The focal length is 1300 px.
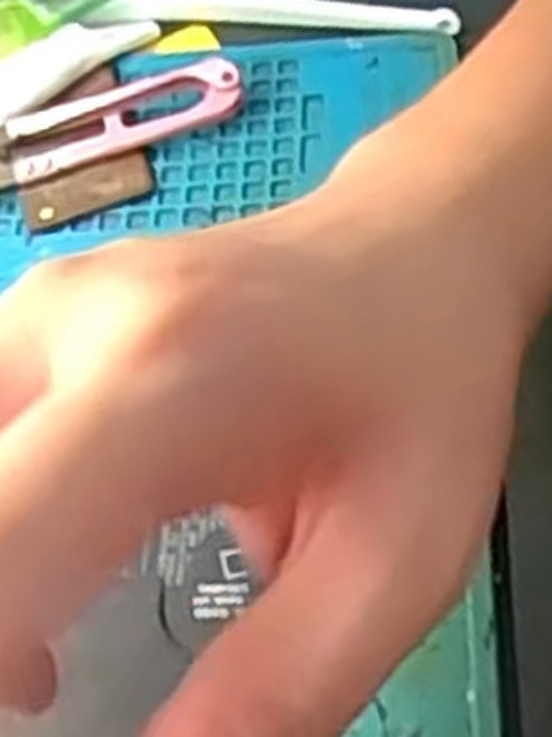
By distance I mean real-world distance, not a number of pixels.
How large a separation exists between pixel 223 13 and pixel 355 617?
0.865ft

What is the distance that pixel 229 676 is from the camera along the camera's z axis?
179 millimetres

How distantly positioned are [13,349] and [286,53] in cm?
22.8

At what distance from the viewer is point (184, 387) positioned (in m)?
0.165

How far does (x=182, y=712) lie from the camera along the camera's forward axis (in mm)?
177

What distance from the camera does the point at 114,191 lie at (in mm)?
364

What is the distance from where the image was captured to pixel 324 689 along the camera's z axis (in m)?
0.181

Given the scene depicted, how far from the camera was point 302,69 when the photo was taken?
38.1 cm

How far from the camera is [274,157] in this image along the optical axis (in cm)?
36.5

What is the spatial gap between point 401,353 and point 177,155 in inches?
7.55

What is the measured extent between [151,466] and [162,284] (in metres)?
0.028

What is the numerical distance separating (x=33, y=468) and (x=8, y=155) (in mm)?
236

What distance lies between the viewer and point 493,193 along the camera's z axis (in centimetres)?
23.2

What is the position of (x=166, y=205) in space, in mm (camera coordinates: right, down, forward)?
(-31, -46, 363)

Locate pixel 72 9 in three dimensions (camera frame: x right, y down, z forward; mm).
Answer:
(-64, -112, 396)

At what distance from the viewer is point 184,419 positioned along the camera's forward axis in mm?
165

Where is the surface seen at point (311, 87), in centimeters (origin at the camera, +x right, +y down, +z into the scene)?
(1.1, -8.3, 37.6)
